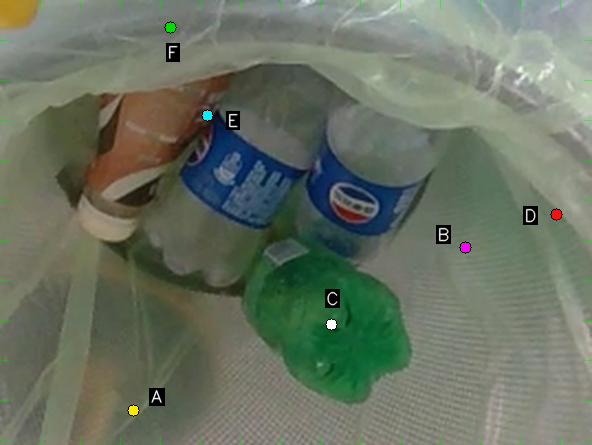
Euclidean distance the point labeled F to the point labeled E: 263 mm
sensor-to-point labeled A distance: 418 mm
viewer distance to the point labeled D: 313 mm
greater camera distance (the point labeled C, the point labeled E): The point labeled E
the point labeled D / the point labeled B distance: 108 mm
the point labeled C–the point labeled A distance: 104 mm
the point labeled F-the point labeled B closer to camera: The point labeled F
